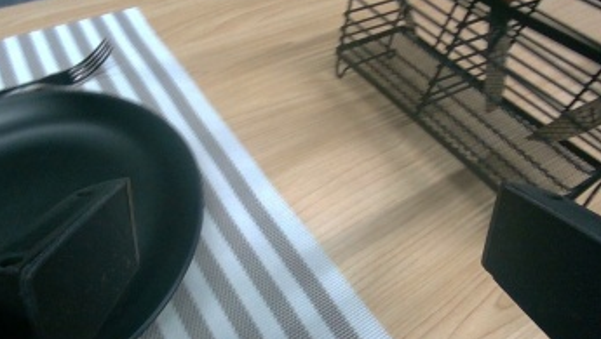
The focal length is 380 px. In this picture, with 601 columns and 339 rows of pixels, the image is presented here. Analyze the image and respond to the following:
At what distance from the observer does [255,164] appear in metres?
0.28

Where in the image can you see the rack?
[507, 70]

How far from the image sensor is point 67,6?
381 mm

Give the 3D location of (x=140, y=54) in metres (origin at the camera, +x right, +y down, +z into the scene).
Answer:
(-0.149, -0.107, 0.342)

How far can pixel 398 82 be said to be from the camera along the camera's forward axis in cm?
35.1

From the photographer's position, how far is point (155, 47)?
35.0cm

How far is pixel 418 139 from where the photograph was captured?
30.8 centimetres

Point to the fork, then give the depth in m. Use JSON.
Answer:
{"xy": [63, 73], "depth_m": 0.309}

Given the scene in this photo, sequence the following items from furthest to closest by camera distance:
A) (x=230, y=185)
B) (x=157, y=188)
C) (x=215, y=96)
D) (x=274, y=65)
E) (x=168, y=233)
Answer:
(x=274, y=65), (x=215, y=96), (x=230, y=185), (x=157, y=188), (x=168, y=233)

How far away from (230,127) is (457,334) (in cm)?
20.7

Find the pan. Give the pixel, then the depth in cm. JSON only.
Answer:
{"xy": [37, 192], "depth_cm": 23.1}

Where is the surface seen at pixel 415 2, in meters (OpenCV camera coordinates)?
(0.130, -0.191, 0.446)

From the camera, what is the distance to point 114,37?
0.35 metres

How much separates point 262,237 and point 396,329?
0.10 metres

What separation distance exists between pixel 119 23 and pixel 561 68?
43.5cm

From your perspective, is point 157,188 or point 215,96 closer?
point 157,188

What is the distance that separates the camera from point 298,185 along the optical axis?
0.879 feet

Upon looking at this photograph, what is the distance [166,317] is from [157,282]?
0.080ft

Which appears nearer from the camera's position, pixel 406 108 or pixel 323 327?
pixel 323 327

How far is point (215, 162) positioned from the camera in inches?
10.72
